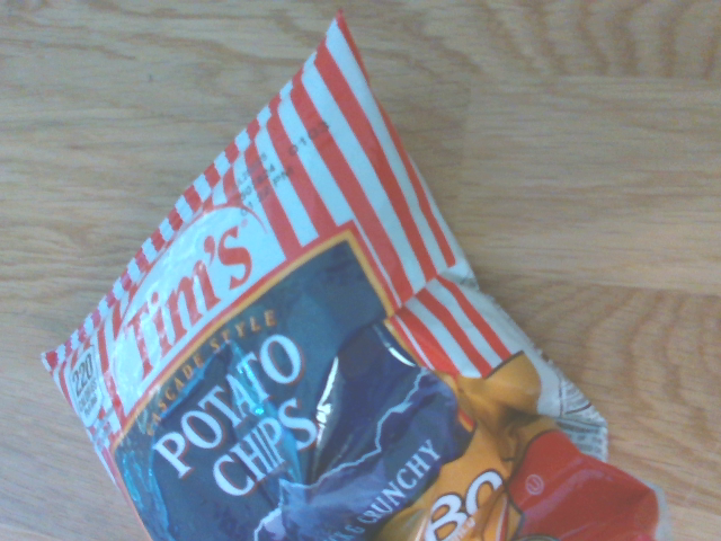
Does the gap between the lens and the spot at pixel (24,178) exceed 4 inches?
yep
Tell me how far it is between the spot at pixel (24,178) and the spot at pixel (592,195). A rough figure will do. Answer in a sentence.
The distance of the spot at pixel (24,178) from the spot at pixel (592,195) is about 7 inches.
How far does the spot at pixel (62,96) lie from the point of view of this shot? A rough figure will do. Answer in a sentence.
The camera is separated from the spot at pixel (62,96) by 9 inches.
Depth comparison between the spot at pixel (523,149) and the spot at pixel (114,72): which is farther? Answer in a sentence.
Comparing the spot at pixel (114,72) and the spot at pixel (523,149), the more distant object is the spot at pixel (114,72).
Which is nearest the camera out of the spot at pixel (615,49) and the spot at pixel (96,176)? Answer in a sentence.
Of the spot at pixel (615,49) and the spot at pixel (96,176), the one in front from the camera's view is the spot at pixel (615,49).
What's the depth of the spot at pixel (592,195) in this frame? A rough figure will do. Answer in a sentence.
The spot at pixel (592,195) lies at roughly 7 inches from the camera.
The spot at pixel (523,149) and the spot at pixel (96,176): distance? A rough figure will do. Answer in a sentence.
From the spot at pixel (523,149) to the spot at pixel (96,176) it is 5 inches.
